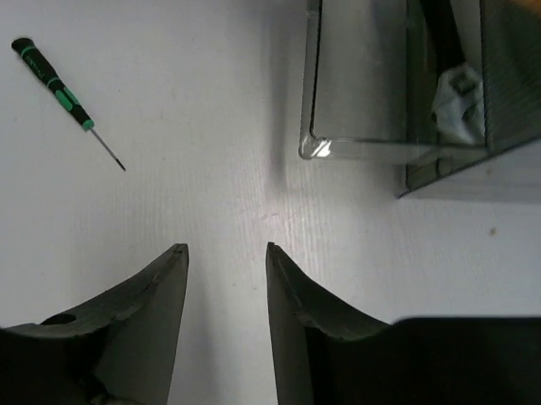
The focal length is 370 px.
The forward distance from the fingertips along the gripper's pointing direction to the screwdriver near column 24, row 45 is 23 cm.
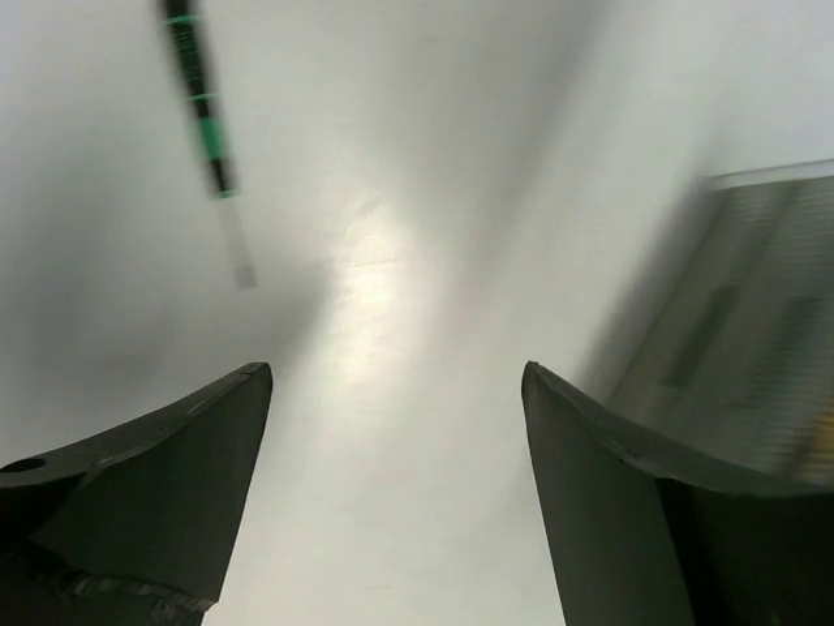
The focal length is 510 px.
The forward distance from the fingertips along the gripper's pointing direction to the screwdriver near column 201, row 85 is 18 cm.
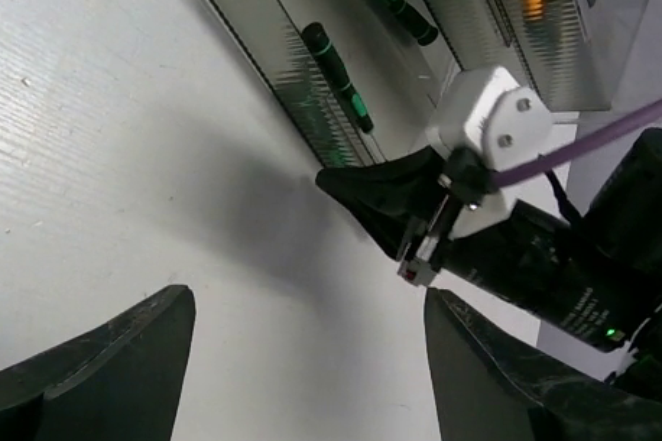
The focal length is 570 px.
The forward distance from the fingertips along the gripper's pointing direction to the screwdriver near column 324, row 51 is 20 cm.
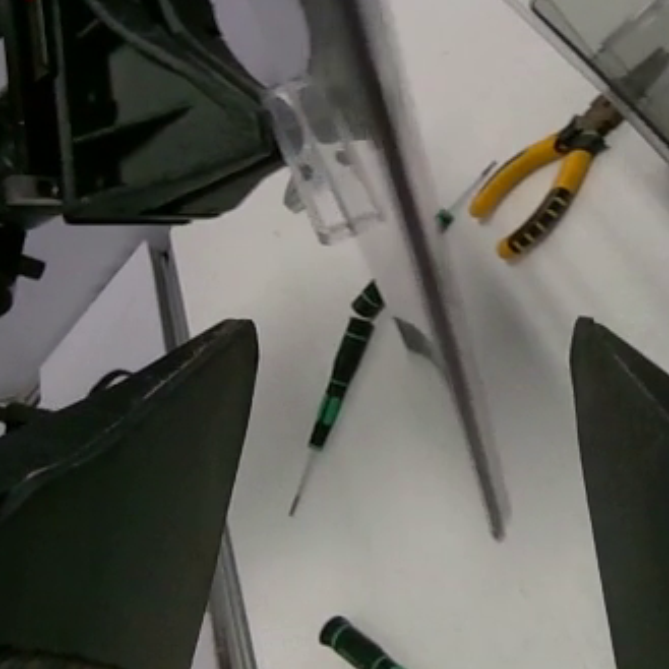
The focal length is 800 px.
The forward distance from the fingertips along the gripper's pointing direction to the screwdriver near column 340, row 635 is 4 cm.
